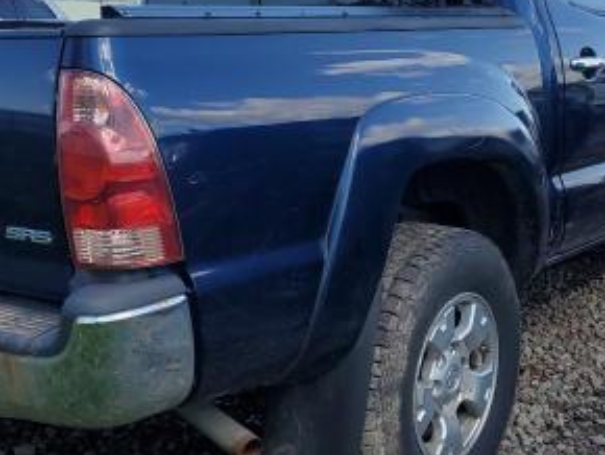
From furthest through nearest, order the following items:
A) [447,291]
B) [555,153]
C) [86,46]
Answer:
[555,153] → [447,291] → [86,46]

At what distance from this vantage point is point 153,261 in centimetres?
202

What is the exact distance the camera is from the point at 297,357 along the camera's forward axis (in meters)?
2.38

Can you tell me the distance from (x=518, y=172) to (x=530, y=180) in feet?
0.23

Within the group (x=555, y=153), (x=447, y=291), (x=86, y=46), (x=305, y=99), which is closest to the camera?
(x=86, y=46)

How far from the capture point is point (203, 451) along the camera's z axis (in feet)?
10.9

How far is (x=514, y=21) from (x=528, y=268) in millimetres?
816

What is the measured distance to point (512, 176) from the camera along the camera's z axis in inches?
123

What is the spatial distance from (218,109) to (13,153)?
44 centimetres

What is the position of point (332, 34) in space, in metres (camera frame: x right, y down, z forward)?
(0.07, -0.48, 2.45)

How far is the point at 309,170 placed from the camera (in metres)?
2.31

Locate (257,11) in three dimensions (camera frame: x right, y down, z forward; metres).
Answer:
(-0.12, -0.58, 2.62)

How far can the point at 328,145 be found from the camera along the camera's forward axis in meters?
2.35

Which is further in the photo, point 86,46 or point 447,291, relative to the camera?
point 447,291

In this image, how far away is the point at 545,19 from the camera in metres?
3.40

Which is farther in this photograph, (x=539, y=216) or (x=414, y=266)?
(x=539, y=216)

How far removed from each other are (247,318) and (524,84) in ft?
4.79

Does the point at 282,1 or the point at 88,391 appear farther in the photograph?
the point at 282,1

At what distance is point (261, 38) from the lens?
2.26 metres

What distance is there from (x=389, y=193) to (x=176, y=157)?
27.7 inches

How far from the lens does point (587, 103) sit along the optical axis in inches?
141

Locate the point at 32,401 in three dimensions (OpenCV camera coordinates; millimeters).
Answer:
(-563, 362, 2059)

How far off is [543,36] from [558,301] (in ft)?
6.58
